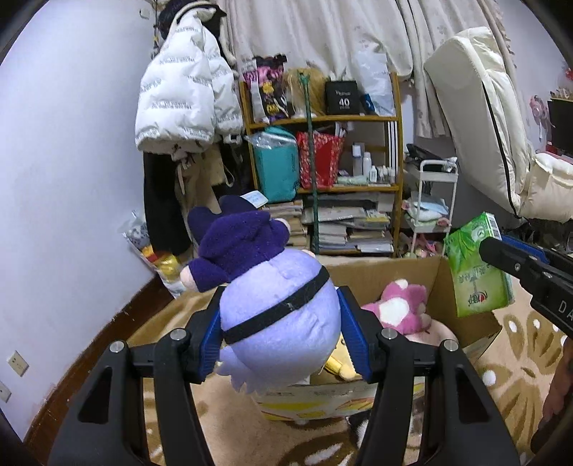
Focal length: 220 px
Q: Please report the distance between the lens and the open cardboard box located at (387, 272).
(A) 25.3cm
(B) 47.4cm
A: A
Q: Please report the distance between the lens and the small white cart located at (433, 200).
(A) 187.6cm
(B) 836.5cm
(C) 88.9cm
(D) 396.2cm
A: C
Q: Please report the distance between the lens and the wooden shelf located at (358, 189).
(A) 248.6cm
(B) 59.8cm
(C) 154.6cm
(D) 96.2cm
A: D
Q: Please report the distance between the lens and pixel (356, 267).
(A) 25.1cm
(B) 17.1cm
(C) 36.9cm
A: A
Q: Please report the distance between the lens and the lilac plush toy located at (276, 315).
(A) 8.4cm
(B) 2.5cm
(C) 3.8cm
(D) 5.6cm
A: A
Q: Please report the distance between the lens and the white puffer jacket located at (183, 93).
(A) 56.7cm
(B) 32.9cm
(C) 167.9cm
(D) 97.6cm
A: A
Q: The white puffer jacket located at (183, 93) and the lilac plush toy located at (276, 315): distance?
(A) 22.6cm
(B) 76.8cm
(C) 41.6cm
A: B
